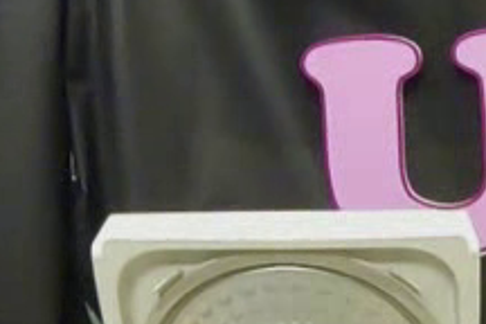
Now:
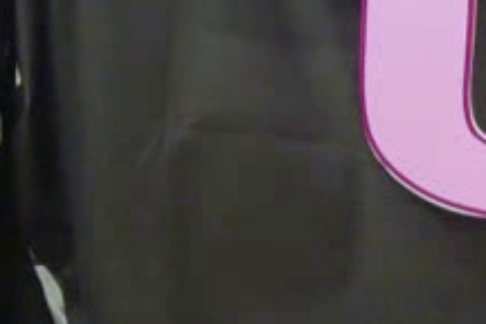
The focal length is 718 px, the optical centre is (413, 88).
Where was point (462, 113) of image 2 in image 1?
[401, 182]
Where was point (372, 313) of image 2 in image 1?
out of view
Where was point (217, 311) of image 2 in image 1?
out of view
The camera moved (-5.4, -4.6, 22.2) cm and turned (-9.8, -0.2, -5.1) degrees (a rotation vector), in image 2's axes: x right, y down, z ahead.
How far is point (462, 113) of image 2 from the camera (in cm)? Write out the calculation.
In image 1: (401, 182)
Lens distortion: too large to triangulate
Estimated depth ≈ 54.8 cm
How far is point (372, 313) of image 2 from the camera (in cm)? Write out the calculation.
In image 1: out of view, so can't triangulate
Estimated depth ≈ 57.4 cm
